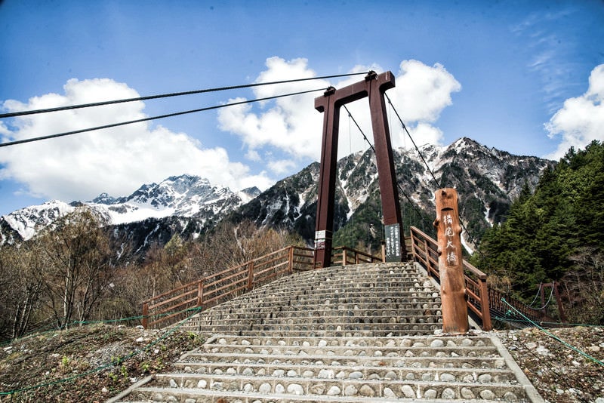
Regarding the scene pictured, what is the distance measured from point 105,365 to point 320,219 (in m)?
9.25

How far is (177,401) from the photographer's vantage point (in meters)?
3.86

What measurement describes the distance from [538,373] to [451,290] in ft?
6.29

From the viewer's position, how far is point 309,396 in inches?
138

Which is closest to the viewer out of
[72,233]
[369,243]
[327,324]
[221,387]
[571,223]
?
[221,387]

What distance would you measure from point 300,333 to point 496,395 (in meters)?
3.52

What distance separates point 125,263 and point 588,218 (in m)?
37.2

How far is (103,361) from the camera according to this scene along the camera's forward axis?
5.23 metres

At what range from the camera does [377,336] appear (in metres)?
5.27

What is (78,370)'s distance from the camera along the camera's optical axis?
502 centimetres

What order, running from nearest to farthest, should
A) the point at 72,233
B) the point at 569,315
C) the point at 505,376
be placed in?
the point at 505,376
the point at 72,233
the point at 569,315

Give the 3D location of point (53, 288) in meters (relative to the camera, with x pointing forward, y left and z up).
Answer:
(17.53, 13.28, -4.67)

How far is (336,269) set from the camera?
33.6ft

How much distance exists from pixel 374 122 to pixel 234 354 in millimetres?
10919

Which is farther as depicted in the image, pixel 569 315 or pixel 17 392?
pixel 569 315

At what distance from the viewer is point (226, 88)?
5.20 m

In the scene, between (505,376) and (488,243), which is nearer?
(505,376)

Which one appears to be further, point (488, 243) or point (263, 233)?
point (488, 243)

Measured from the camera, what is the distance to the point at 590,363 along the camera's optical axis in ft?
11.3

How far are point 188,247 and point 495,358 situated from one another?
111 ft

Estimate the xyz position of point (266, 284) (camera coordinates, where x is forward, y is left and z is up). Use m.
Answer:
(10.16, 1.09, -2.59)

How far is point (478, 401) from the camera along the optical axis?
3104 mm

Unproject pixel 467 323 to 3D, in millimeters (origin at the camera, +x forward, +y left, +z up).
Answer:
(5043, -2552, -1877)
